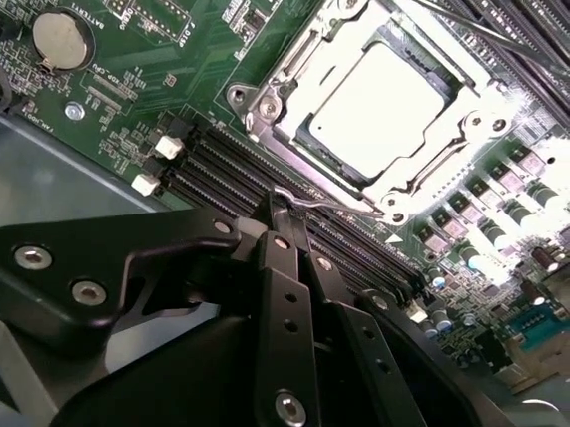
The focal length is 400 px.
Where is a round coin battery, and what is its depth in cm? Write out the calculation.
Location: (62, 39)
Edges: (35, 48), (92, 31)
Size in pixels = √((92 - 35)² + (48 - 31)²) = 59 px
Physical size ≈ 2.3 cm
Distance from the camera = focal length × physical size / size in pixels = 400 × 2.3 / 59 = 15.6 cm
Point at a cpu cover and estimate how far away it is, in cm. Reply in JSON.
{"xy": [470, 100], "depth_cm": 15.2}
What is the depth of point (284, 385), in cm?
6.8
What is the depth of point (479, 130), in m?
0.16
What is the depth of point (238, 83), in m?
0.16
